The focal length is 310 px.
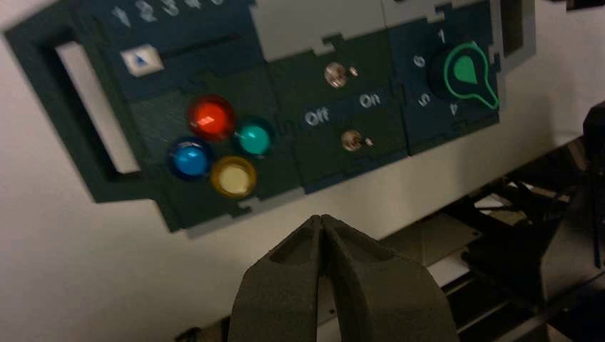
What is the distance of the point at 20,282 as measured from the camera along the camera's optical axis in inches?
11.43

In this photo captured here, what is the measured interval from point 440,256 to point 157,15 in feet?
1.755

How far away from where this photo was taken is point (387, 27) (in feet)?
0.789

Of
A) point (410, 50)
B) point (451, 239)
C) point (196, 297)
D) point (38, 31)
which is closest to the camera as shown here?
point (38, 31)

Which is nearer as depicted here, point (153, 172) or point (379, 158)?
point (153, 172)

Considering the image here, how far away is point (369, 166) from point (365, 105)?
52mm

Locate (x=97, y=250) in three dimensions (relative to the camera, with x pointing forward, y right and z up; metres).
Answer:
(0.301, -0.201, -0.076)

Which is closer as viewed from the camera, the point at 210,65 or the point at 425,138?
the point at 210,65

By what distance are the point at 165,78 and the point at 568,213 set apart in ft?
1.343

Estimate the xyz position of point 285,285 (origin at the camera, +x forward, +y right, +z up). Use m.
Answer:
(0.077, -0.004, -0.028)

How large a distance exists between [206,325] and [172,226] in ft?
0.610

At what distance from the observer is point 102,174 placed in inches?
8.33

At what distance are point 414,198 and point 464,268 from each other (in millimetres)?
202

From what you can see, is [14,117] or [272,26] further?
[14,117]

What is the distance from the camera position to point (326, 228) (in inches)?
4.81

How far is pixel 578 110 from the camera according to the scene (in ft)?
1.421

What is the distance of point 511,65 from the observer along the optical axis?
0.918 ft

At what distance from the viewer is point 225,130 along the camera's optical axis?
0.221 metres

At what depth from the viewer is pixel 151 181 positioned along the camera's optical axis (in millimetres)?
222

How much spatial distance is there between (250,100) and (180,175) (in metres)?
0.074

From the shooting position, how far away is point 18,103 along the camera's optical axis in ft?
0.841

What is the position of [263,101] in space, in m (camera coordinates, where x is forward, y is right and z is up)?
(0.230, -0.028, 0.054)

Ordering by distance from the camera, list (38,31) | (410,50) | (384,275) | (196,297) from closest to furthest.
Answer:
(384,275) < (38,31) < (410,50) < (196,297)
